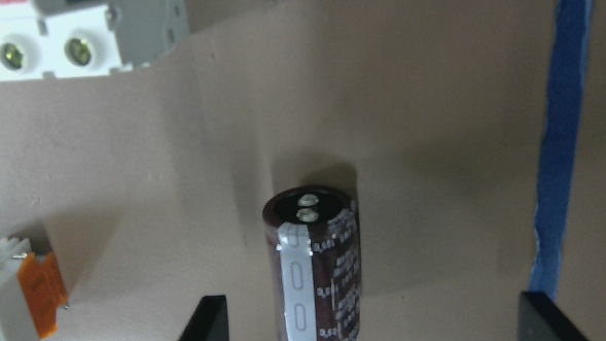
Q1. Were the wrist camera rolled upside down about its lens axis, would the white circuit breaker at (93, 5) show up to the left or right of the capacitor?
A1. right

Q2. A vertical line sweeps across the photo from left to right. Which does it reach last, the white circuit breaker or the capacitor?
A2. the capacitor

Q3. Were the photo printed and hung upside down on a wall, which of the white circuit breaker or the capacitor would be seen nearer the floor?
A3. the white circuit breaker

